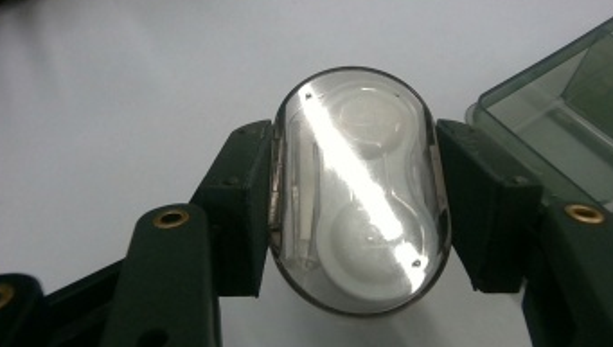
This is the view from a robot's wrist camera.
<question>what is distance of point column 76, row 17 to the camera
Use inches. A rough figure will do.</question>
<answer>10 inches</answer>
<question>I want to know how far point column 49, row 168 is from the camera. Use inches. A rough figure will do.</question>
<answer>7 inches</answer>
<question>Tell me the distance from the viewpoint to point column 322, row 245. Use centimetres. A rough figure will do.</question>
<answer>9 centimetres</answer>
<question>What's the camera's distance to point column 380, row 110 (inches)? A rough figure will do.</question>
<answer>4 inches</answer>
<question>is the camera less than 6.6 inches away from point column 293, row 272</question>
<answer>yep</answer>
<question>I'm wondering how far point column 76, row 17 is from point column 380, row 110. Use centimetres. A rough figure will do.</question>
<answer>24 centimetres</answer>
